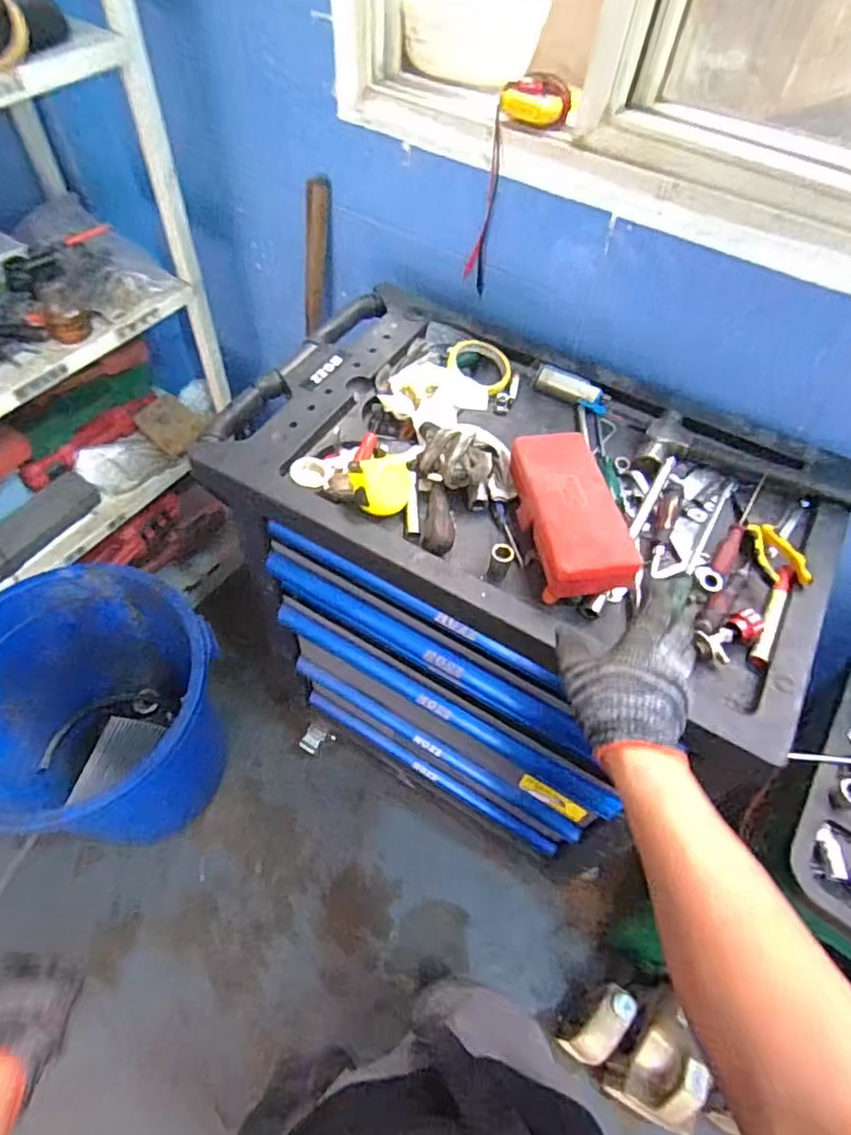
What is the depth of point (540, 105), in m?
0.789
